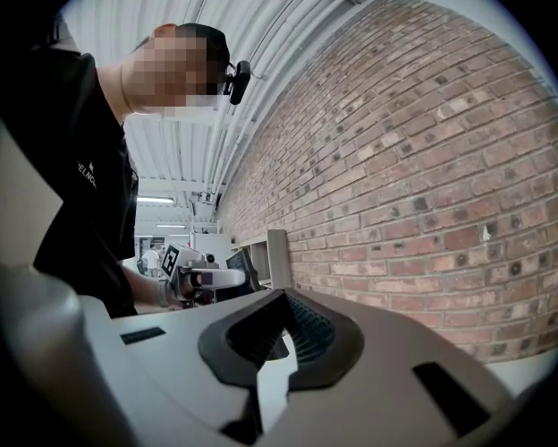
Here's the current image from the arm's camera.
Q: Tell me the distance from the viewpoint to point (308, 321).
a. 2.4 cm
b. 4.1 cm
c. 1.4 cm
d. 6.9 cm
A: d.
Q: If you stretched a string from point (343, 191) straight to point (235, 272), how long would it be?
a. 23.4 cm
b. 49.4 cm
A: b.
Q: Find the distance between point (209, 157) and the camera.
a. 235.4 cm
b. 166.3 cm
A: b.
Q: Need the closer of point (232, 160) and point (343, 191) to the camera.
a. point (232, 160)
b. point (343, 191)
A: b.
